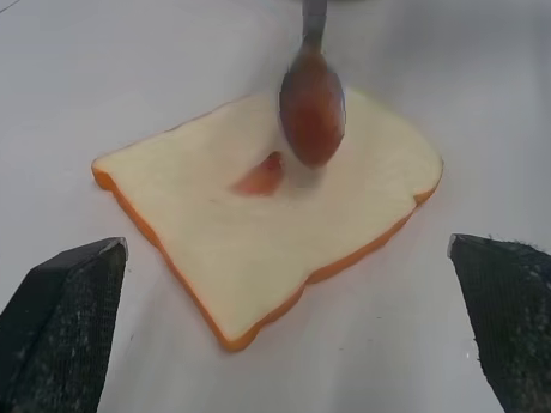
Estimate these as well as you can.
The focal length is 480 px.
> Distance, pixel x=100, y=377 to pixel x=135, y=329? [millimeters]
96mm
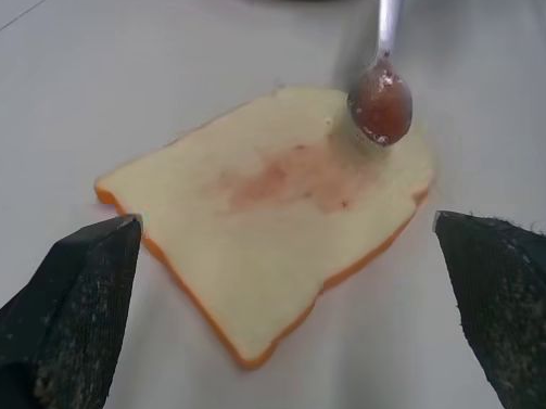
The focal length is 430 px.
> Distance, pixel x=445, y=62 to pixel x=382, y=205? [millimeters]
144mm
